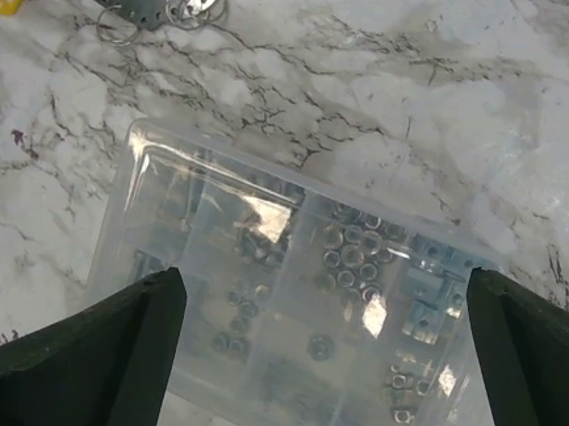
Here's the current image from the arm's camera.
(1) Is it more than 10 centimetres from the camera to the spot at (409,141)? (yes/no)
Solution: Yes
(2) what is distance of the spot at (344,117) to the camera
Solution: 28 centimetres
(3) What's the camera depth reading for the spot at (371,300)?
Solution: 28 centimetres
(4) Tell me the distance from the viewpoint to the spot at (125,158).
Solution: 33 centimetres
